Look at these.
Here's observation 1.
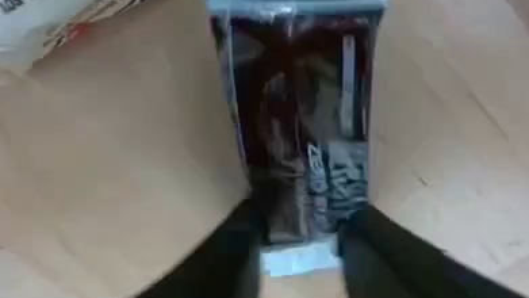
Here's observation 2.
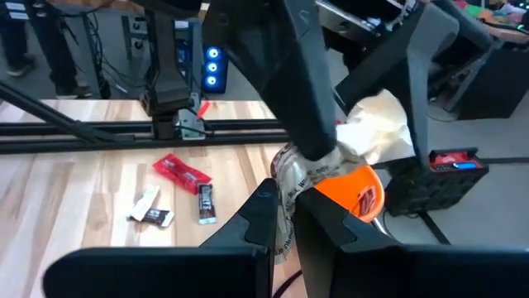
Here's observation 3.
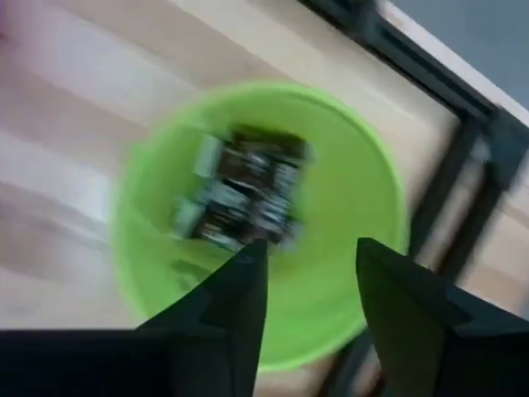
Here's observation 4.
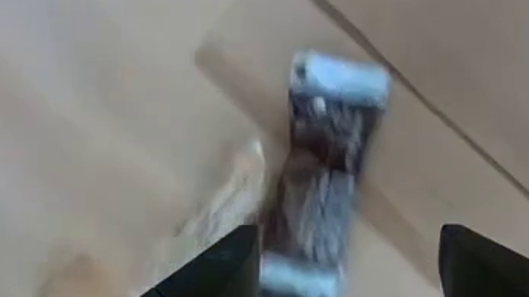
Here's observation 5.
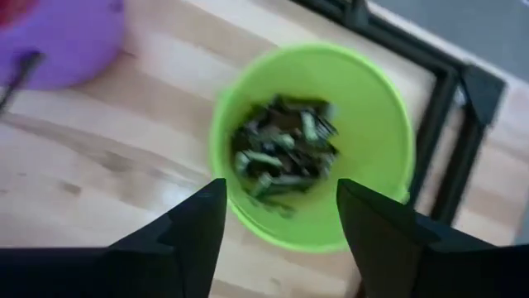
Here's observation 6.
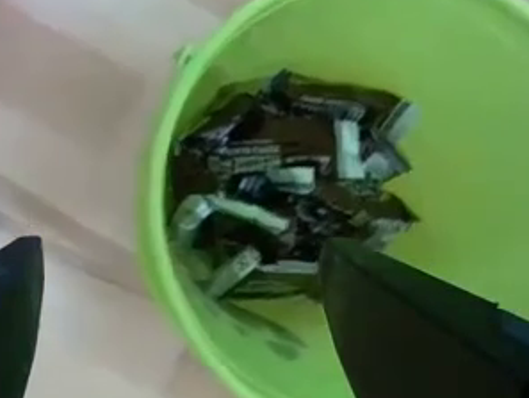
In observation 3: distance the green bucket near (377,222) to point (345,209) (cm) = 3.3
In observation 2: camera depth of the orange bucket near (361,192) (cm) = 46.6
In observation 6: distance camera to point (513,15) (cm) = 19.3
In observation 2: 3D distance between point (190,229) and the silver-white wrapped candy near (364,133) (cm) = 42.0
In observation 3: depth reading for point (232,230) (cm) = 26.9
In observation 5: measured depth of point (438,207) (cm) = 32.6
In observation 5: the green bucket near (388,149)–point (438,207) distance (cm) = 17.3
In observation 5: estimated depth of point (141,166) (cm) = 28.0
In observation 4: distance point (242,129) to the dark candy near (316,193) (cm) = 3.7
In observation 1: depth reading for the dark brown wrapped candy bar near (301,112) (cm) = 8.1
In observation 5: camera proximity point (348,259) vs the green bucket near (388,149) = green bucket near (388,149)
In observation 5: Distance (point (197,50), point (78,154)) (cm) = 16.2
